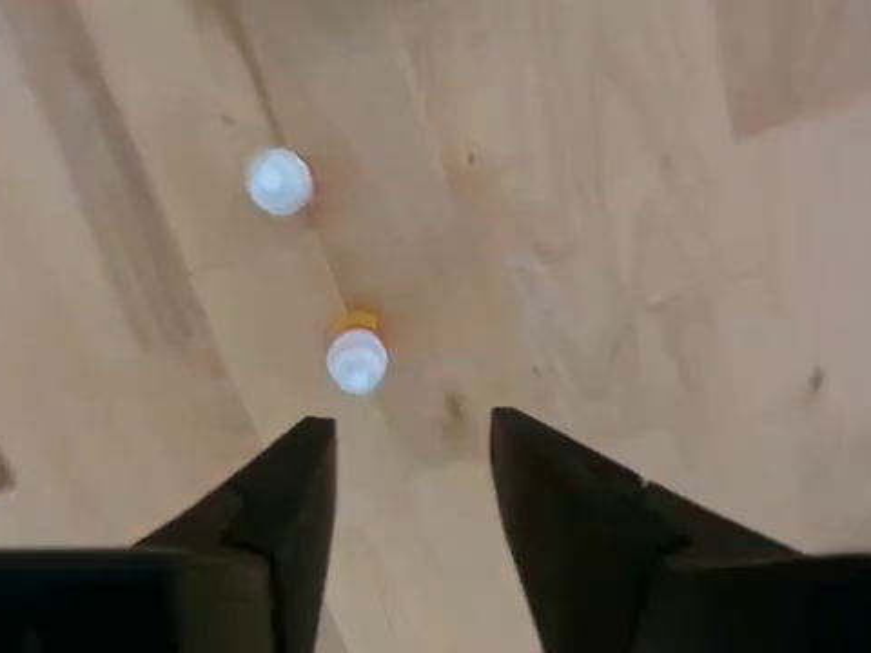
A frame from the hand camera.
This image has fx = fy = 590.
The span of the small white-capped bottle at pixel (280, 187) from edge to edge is 0.7 inches.
